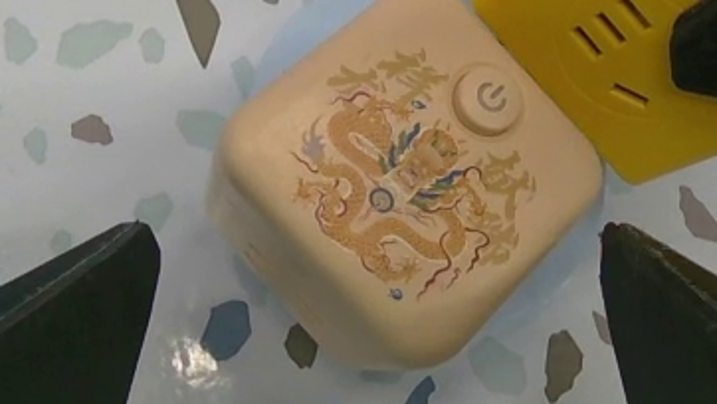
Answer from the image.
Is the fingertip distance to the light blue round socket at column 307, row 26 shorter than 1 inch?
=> No
